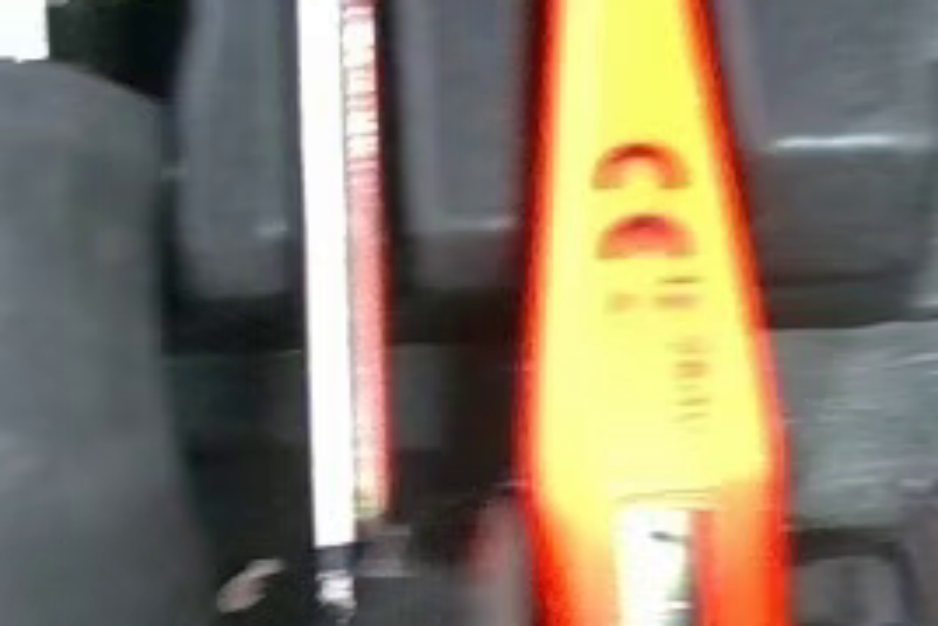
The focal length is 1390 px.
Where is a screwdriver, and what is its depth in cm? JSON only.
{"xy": [652, 456], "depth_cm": 9.6}
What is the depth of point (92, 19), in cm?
9.9
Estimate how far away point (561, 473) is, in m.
0.10
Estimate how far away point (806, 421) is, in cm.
11.8
